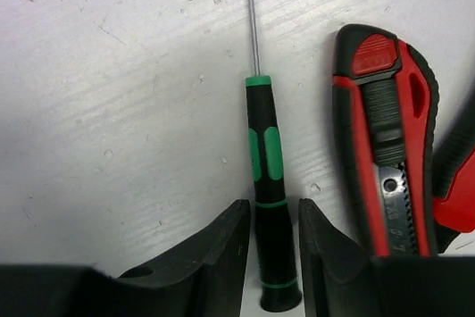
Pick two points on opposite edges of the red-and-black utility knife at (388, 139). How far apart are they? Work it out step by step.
Real span: about 3.4 cm
Endpoints: (335, 139), (432, 140)
Span in pixels = sqrt((432 - 335)^2 + (140 - 139)^2) = 97 px
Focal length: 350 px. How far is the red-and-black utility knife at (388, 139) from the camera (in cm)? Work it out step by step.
Depth = focal length * real span / span in pixels = 350 * 3.4 / 97 = 12.3 cm
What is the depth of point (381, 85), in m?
0.115
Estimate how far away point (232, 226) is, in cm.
11.0
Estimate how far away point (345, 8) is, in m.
0.121
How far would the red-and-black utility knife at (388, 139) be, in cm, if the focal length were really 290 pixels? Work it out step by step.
Depth = focal length * real span / span in pixels = 290 * 3.4 / 97 = 10.2 cm
